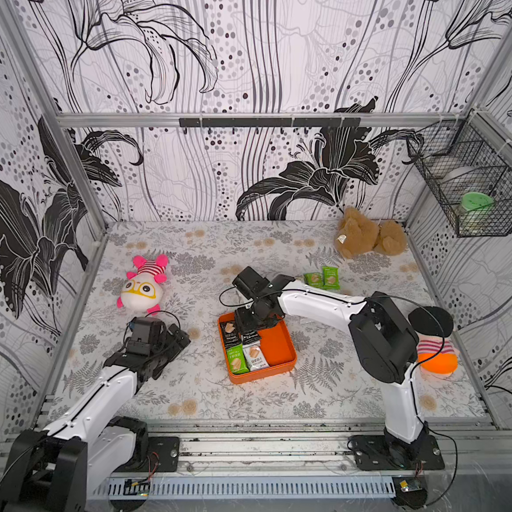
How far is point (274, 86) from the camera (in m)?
0.887
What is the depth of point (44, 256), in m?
0.916
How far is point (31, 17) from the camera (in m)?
0.754
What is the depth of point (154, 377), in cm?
67.5
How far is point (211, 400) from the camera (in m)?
0.835
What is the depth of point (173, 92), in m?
0.899
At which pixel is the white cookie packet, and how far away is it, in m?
(256, 360), 0.871 m
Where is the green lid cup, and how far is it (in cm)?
(474, 209), 73.0 cm
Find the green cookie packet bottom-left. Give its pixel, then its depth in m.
(237, 360), 0.870 m
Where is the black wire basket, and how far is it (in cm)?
(483, 190), 83.1 cm
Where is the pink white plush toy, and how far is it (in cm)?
(142, 290), 96.0 cm
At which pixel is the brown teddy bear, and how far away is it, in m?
(358, 236), 1.069 m
